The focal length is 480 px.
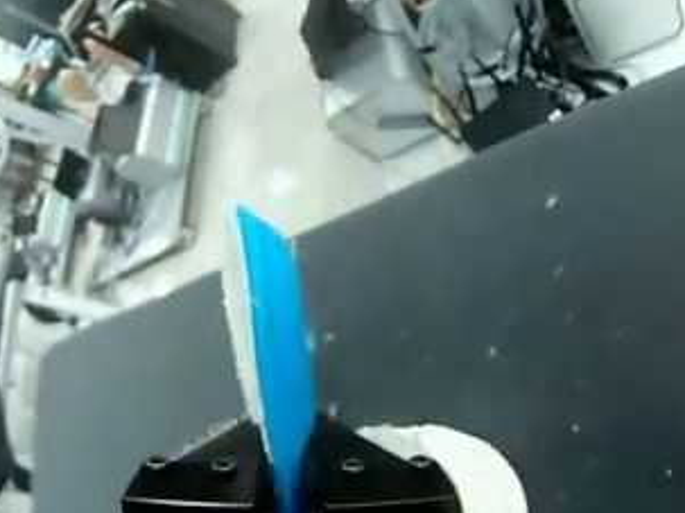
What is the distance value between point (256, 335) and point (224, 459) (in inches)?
1.10

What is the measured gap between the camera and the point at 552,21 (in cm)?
82.5

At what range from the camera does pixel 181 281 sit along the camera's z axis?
69.74 inches

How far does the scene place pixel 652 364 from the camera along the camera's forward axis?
14.1cm

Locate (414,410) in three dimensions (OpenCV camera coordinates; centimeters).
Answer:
(3.2, 6.6, 20.0)

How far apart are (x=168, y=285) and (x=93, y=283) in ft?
2.770

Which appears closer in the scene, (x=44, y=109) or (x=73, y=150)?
(x=44, y=109)

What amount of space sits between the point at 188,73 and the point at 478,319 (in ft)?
7.021

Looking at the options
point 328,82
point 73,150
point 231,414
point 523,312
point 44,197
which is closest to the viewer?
point 523,312

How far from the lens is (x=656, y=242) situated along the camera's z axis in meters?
0.151

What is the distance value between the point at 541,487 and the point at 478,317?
0.245ft

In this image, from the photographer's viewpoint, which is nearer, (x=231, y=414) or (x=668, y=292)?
(x=668, y=292)

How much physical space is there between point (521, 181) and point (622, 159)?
0.047 metres

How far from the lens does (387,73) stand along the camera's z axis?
89.1cm

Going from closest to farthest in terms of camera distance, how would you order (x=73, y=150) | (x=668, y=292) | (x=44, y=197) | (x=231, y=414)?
1. (x=668, y=292)
2. (x=231, y=414)
3. (x=73, y=150)
4. (x=44, y=197)

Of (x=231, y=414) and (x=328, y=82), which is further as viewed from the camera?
(x=328, y=82)

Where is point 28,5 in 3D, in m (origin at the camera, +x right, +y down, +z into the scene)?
(-1.366, -1.132, 1.573)

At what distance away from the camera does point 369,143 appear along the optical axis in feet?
3.426

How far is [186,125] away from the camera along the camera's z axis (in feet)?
6.361

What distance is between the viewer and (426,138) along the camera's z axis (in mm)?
1043

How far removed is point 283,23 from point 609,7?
1474 mm

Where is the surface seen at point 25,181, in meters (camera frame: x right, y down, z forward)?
(-2.473, -0.590, 3.141)

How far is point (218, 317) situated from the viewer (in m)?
0.315
